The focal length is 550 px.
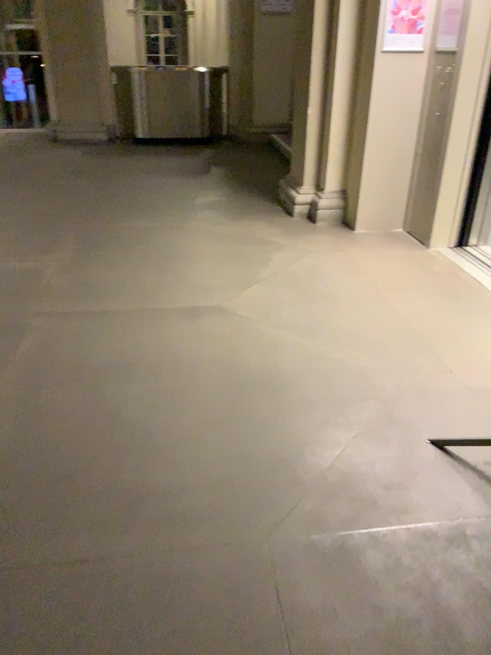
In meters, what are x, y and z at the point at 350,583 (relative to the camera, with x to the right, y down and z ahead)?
(0.31, 0.76, 1.58)

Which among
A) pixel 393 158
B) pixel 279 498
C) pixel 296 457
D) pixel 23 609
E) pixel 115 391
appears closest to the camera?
pixel 23 609

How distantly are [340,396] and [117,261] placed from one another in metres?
2.05

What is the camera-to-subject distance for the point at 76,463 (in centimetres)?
200

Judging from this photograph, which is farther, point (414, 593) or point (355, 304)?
point (355, 304)

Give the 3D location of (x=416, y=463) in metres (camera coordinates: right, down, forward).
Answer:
(0.64, 0.53, 2.03)

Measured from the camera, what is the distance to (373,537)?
173 centimetres

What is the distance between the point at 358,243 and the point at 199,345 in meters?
2.00

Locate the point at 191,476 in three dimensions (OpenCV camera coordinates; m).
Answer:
(-0.19, 0.56, 1.96)

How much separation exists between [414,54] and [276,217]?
1642mm

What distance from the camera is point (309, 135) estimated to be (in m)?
4.70

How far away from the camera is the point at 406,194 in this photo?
14.5ft

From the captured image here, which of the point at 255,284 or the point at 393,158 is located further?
the point at 393,158

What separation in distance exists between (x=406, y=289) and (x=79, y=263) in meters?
2.20

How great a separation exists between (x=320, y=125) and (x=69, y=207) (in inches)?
91.9

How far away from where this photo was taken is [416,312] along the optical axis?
10.4ft

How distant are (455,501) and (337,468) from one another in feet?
1.35

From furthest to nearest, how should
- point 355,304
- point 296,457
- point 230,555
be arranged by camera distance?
1. point 355,304
2. point 296,457
3. point 230,555

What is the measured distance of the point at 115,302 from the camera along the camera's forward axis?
323 cm

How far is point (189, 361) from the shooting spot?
105 inches

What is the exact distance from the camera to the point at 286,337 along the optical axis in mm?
2879

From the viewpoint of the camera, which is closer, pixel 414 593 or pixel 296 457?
pixel 414 593

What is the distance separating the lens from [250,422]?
2.24 meters
